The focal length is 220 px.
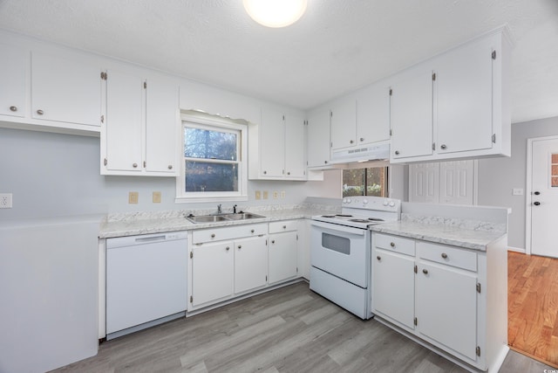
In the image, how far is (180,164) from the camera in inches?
97.3

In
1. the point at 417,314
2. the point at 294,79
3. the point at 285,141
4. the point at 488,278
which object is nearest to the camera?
the point at 488,278

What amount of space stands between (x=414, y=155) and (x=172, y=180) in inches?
102

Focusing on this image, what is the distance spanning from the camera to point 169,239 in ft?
6.63

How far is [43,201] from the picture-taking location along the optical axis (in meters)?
1.98

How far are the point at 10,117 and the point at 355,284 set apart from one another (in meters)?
3.17

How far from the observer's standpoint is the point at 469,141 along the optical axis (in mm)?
1843

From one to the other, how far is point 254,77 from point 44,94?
1.79 meters

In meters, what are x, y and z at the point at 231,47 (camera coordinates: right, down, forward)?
(-0.41, -1.18, 1.91)

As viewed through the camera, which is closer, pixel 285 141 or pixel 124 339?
pixel 124 339

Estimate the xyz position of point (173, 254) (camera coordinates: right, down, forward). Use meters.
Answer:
(-0.96, 0.62, 2.03)

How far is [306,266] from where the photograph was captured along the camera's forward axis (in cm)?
291

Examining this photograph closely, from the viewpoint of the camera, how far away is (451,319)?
157 cm

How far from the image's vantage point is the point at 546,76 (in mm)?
2398

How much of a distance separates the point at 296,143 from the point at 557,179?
440 cm

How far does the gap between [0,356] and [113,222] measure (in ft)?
3.54

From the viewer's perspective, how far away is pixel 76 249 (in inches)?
63.5

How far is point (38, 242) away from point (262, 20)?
2.06 meters

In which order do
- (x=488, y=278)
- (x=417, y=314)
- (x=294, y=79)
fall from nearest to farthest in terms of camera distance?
(x=488, y=278) → (x=417, y=314) → (x=294, y=79)

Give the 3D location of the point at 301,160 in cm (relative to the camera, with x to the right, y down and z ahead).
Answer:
(34, -40, 342)

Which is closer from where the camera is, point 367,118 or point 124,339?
point 124,339

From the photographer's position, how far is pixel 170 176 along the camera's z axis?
2.47m
